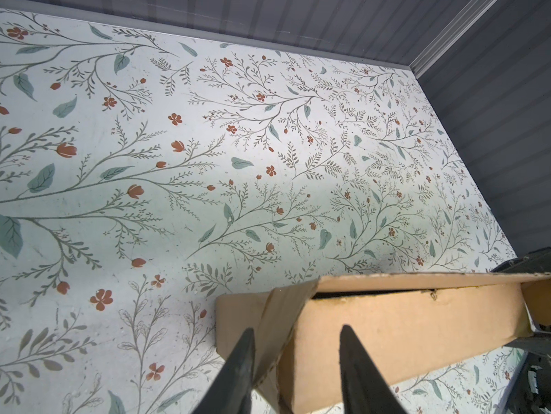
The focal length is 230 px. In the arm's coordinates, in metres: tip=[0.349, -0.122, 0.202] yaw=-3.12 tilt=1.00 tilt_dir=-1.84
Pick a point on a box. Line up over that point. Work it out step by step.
Box: pixel (426, 321)
Where the gripper would land: (227, 337)
Offset right in the image ≈ 0.110 m
Offset up in the image ≈ 0.010 m
Image right, in the arm's axes = (cos(yaw), sin(yaw)) = (cos(-3.12), sin(-3.12)) = (-1.000, -0.022)
Image up, in the arm's axes = (-sin(yaw), cos(yaw)) = (0.022, -1.000)
Move = offset right × image right + offset up × image up = 0.110 × (-1.000, -0.022) + 0.010 × (0.022, -1.000) = (-0.110, -0.012) m
New position = tip + move = (0.349, -0.122) + (-0.110, -0.012) = (0.239, -0.134) m
Distance to move = √((-0.110)² + (-0.012)²) = 0.111 m
Lined up to begin with (within 0.02 m)? 0.111 ≥ 0.02, so no
